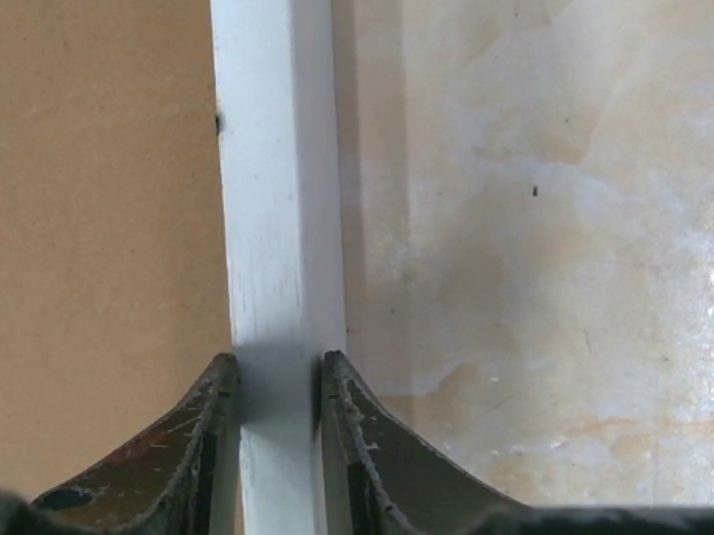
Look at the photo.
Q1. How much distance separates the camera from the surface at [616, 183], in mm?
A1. The camera is 142 mm from the surface at [616, 183].

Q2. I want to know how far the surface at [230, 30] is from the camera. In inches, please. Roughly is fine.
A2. Its depth is about 5 in.

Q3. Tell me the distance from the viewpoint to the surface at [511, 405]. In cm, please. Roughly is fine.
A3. The surface at [511, 405] sits about 15 cm away.

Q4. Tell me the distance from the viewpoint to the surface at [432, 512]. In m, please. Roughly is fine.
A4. 0.07 m.

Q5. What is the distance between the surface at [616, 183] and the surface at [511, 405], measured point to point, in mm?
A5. Around 53 mm, point to point.

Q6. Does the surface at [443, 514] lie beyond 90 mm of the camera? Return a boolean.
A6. false

